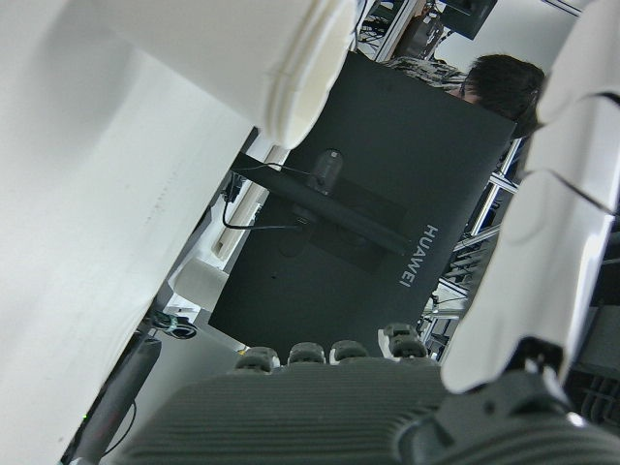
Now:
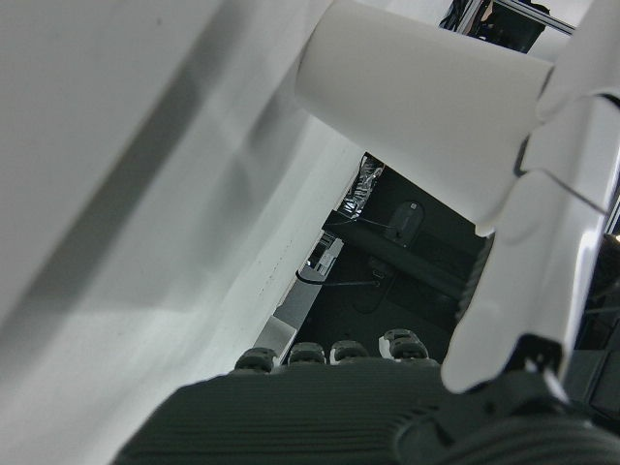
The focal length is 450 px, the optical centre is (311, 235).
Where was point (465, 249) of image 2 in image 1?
[386, 196]
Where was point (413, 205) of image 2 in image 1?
[333, 154]
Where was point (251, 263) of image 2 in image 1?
[113, 182]
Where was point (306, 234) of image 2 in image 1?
[203, 171]
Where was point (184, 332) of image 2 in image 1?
[30, 234]
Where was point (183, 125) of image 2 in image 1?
out of view
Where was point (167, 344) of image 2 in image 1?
[6, 240]
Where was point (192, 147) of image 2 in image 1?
out of view
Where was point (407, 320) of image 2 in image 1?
[328, 262]
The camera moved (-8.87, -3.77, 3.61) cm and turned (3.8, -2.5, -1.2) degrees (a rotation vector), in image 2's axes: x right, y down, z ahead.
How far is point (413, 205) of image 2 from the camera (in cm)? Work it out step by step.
In image 1: (333, 154)
Lens distortion: small
With the camera's turn undone = (333, 154) rotated by (-3.8, 2.5, 1.2) degrees = (354, 185)
Disparity in x = 354 - 413 = -59 px
Pixels from centre = 354 - 311 = 43 px
Depth = (focal length * move right - pixels from centre * move ahead) / disparity = (450 * (-8.87) - 43 * 3.61) / (-59) = (-3991.5 - 155.23) / (-59) = -4146.73 / (-59) = 70.3 cm
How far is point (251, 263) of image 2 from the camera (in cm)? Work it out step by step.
In image 1: (113, 182)
Lens distortion: small
With the camera's turn undone = (113, 182) rotated by (-3.8, 2.5, 1.2) degrees = (138, 209)
Disparity in x = 138 - 251 = -113 px
Pixels from centre = 138 - 311 = -173 px
Depth = (focal length * move right - pixels from centre * move ahead) / disparity = (450 * (-8.87) - (-173) * 3.61) / (-113) = (-3991.5 - (-624.53)) / (-113) = -3366.97 / (-113) = 29.8 cm
